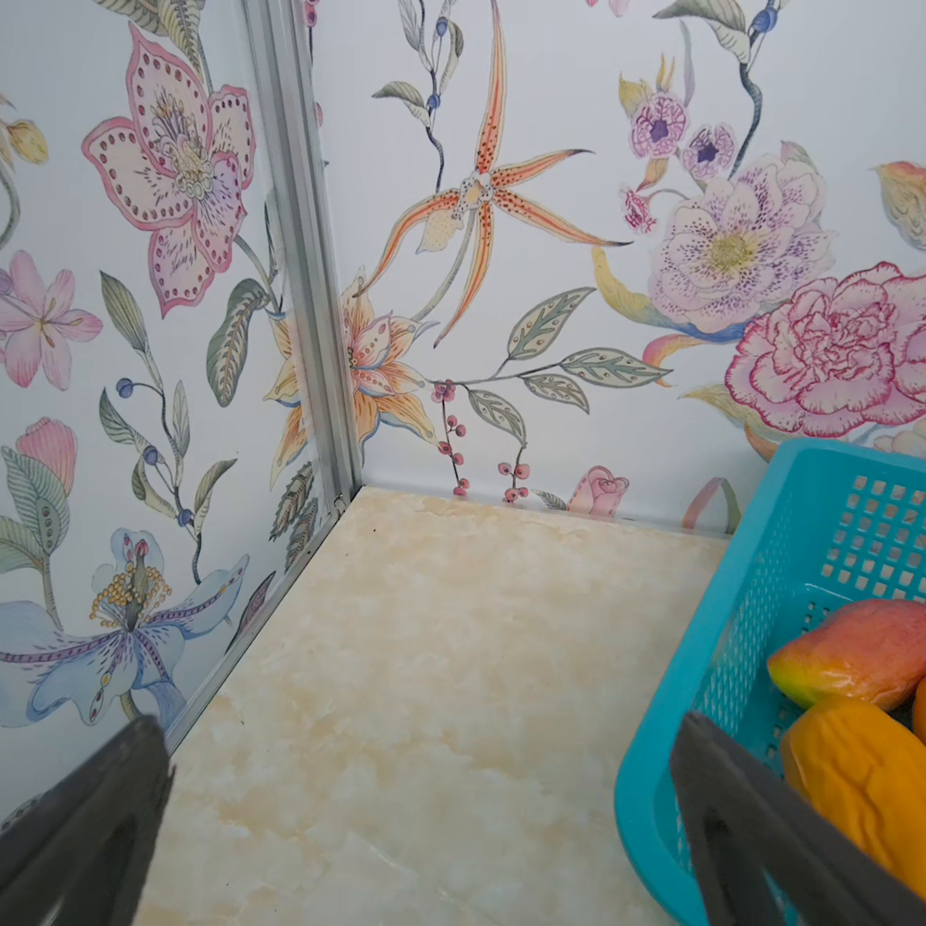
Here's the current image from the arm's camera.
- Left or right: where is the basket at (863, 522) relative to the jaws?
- Right, I think.
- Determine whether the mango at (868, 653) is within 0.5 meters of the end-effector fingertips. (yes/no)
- Yes.
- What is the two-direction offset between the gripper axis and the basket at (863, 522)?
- Move 0.320 meters to the right and 0.124 meters down.
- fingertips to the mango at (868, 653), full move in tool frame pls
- Using the gripper's own axes, the move from the fingertips to the mango at (868, 653) is 0.258 meters to the right, 0.145 meters down and 0.155 meters forward.
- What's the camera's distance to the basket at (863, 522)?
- 0.375 meters from the camera.
